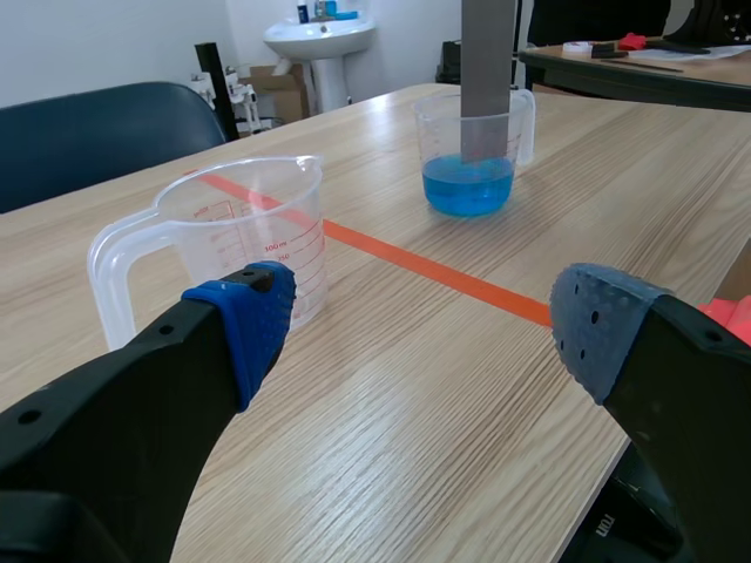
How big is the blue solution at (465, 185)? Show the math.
Actual span ≈ 7.3 cm
Edge pixels: (424, 183), (511, 188)
Span in pixels = √((511 − 424)² + (188 − 183)²) = 87 px
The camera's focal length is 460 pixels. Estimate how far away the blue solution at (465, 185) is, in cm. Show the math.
Distance = focal length × actual span ÷ span in pixels = 460 × 7.3 ÷ 87 = 38.6 cm
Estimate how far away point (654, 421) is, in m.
0.091
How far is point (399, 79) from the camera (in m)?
2.803
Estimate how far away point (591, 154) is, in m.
0.507
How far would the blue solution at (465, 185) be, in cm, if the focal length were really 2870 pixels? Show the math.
Distance = focal length × actual span ÷ span in pixels = 2870 × 7.3 ÷ 87 = 240.8 cm
